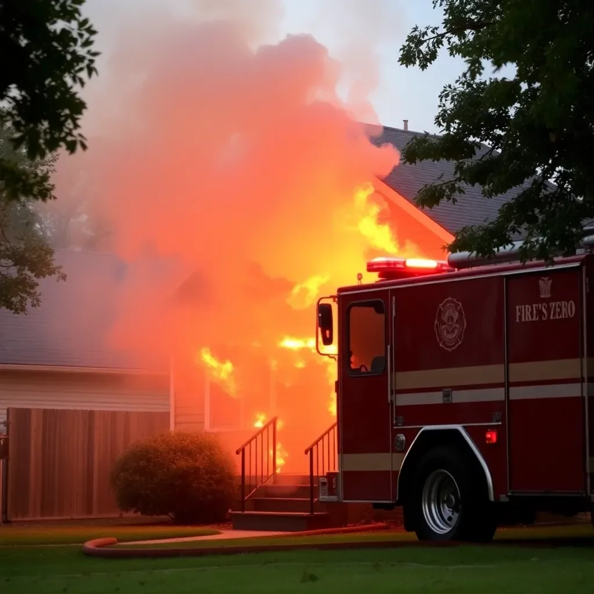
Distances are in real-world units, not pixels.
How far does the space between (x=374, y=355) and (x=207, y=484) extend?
690 cm

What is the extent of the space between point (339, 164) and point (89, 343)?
11.1 metres

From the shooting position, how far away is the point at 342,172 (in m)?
20.3

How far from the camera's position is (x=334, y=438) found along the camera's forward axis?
19.6 m

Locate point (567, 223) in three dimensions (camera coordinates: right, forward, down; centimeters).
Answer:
(257, 1244, -70)

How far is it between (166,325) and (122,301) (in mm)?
4664

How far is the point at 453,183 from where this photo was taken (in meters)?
17.0

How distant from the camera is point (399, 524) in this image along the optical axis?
17812mm

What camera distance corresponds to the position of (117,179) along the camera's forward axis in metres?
22.3

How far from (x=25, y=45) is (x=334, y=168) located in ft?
38.6

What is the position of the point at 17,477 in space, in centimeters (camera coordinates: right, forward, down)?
(-479, 2234, 308)

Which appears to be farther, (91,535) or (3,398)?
(3,398)

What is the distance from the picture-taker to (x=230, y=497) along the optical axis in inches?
810

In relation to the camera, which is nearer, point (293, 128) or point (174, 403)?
point (293, 128)

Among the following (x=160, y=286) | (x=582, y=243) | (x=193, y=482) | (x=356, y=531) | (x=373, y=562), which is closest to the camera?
(x=373, y=562)

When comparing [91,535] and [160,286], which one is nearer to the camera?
[91,535]

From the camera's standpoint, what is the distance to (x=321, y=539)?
49.7ft

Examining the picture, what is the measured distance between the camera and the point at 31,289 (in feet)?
70.7

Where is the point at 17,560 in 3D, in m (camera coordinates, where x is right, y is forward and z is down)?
(-2.72, 12.70, 2.56)

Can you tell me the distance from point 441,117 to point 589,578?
8.22 metres

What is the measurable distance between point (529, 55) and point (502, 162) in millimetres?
2242

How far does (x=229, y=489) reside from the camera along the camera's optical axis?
2058 cm

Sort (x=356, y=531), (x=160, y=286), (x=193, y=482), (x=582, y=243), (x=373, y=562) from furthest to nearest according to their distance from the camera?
(x=160, y=286) → (x=193, y=482) → (x=356, y=531) → (x=582, y=243) → (x=373, y=562)
